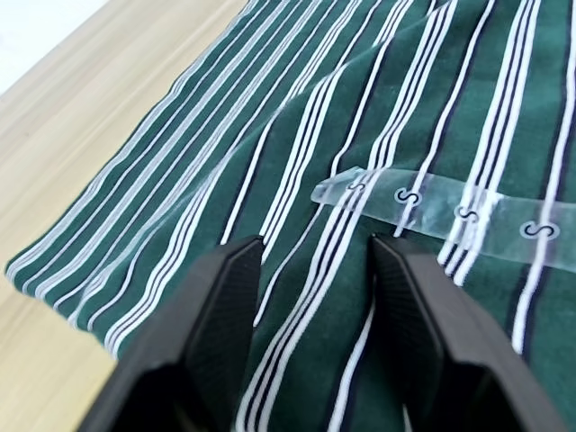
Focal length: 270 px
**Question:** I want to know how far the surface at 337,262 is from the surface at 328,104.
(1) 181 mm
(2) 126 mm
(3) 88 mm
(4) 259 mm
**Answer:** 3

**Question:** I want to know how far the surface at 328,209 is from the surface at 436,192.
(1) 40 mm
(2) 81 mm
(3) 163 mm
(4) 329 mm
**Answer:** 1

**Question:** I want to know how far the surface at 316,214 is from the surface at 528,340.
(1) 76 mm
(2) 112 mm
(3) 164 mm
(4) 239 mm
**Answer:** 1

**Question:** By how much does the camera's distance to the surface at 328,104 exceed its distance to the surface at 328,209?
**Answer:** 29 mm.

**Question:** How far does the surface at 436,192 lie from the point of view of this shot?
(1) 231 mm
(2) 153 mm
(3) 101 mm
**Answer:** 3

